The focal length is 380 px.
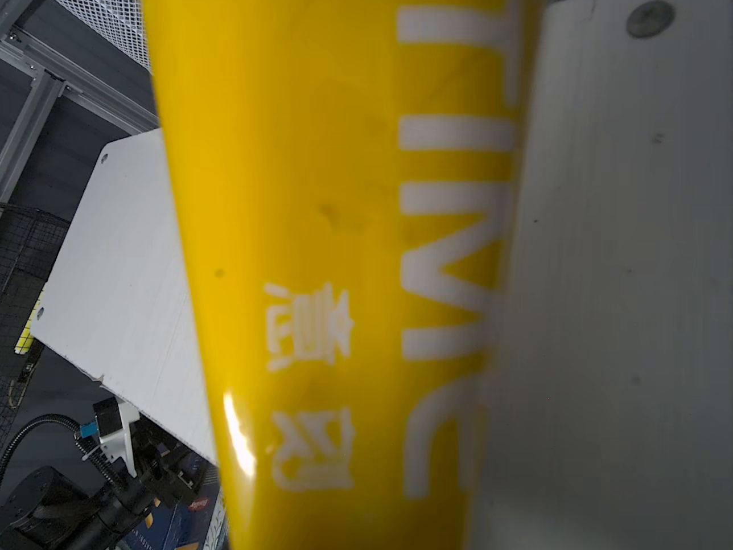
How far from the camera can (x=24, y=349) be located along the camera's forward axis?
527mm

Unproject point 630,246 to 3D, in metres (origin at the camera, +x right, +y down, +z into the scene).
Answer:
(0.073, -0.008, 0.110)

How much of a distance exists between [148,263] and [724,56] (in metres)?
0.309

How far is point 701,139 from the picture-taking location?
0.352 feet

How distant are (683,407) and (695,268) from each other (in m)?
0.032

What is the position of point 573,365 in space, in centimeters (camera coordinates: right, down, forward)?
(5.6, 2.3, 11.0)

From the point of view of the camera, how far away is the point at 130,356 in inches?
9.76

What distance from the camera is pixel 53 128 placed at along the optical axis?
639mm

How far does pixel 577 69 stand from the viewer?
5.14 inches

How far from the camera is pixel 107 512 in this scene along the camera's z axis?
18.17 inches

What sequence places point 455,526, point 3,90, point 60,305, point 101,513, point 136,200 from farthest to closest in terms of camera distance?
1. point 3,90
2. point 101,513
3. point 60,305
4. point 136,200
5. point 455,526

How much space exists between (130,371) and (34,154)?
2.047 feet

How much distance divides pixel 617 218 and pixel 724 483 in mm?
62

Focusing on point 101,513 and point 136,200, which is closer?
point 136,200

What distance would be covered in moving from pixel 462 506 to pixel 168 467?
21.17 inches

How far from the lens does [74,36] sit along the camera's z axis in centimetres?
54.4

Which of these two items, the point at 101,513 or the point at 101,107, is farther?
the point at 101,107

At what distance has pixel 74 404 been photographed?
0.715 m

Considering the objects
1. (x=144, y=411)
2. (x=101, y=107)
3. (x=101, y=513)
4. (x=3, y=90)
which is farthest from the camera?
(x=101, y=107)

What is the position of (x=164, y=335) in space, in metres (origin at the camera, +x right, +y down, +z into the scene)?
(-0.126, 0.034, 0.233)

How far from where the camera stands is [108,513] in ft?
1.514

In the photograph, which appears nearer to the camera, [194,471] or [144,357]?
[144,357]

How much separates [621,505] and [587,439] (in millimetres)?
14
